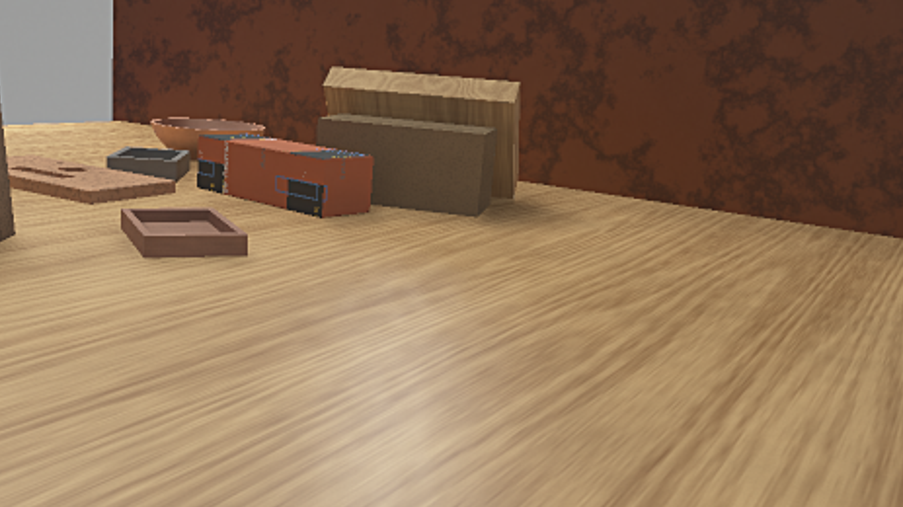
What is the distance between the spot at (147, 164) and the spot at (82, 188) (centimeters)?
11.3 cm
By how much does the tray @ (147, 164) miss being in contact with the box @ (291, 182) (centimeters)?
2.7 cm
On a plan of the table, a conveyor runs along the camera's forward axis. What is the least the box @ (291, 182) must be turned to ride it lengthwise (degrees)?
54°
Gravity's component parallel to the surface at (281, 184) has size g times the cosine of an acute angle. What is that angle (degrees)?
0°
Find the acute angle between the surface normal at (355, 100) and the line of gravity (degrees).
55°
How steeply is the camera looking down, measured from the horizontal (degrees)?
12°
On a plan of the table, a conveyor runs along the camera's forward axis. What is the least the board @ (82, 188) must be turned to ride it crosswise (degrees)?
27°
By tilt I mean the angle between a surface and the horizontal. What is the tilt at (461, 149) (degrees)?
90°
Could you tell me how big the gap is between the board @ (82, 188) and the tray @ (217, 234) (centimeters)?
8.1 cm
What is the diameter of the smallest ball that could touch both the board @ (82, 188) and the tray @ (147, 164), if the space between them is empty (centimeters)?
0.6 cm
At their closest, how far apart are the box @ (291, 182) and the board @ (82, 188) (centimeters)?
3.1 cm
